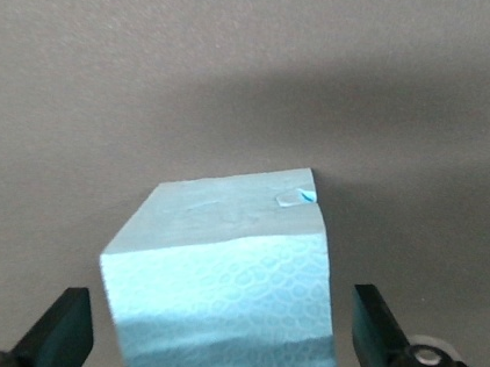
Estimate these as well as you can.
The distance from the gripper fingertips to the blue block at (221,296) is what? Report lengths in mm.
Approximately 54 mm
